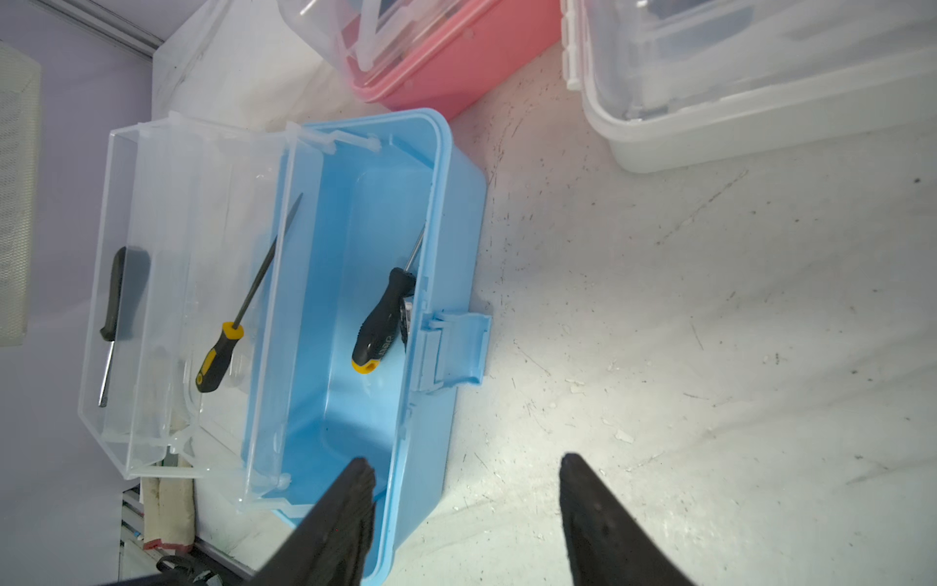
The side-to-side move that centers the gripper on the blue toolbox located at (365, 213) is 9.5 cm left.
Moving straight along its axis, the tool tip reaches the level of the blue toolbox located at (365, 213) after 24.3 cm.
